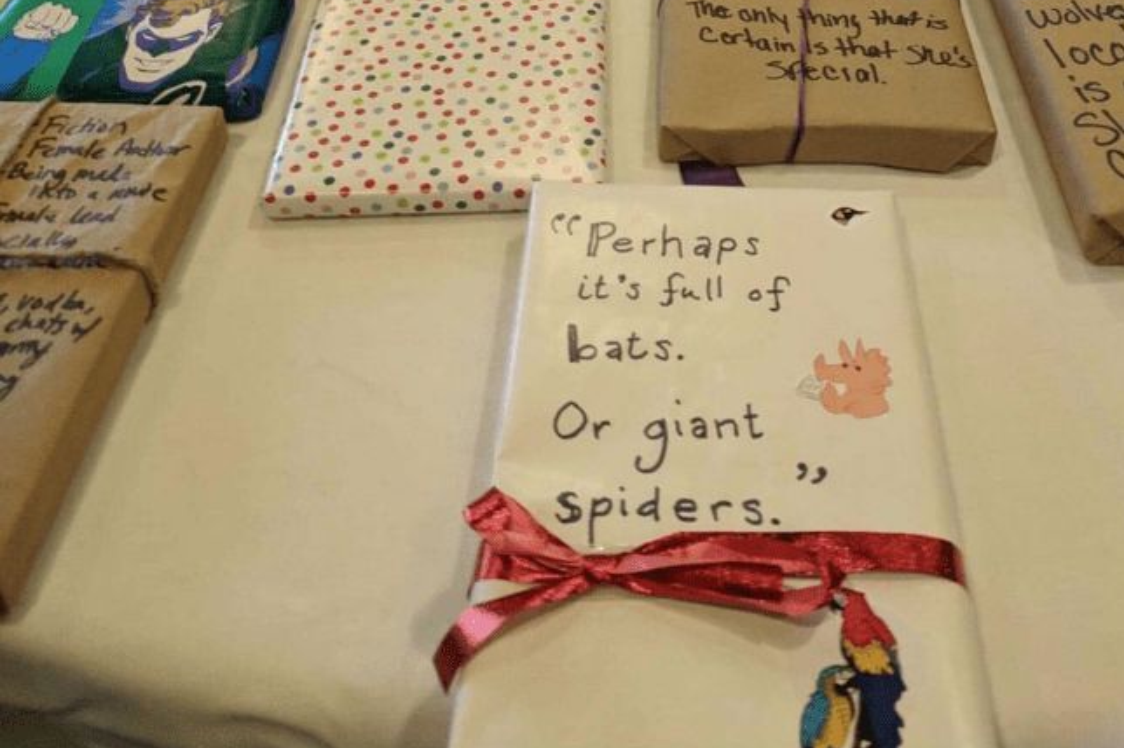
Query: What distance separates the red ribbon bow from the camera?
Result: The red ribbon bow sits about 467 millimeters away.
